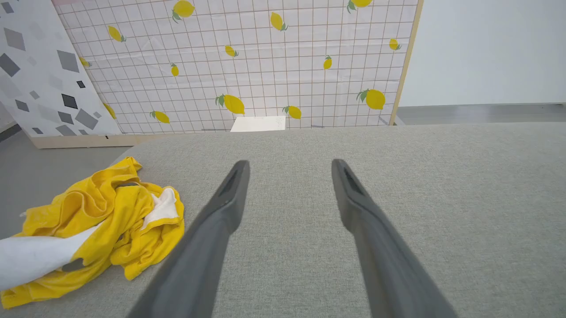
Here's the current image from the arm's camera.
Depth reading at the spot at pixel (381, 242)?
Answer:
6.4 cm
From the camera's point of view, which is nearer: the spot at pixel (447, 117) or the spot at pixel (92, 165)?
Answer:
the spot at pixel (92, 165)
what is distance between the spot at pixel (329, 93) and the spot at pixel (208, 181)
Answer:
69.4 cm
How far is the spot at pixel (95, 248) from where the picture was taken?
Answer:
17.6 cm
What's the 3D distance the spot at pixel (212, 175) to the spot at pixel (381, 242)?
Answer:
28.9 cm
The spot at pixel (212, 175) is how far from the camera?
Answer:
32.0 cm
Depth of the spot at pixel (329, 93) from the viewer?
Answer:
87.2 cm
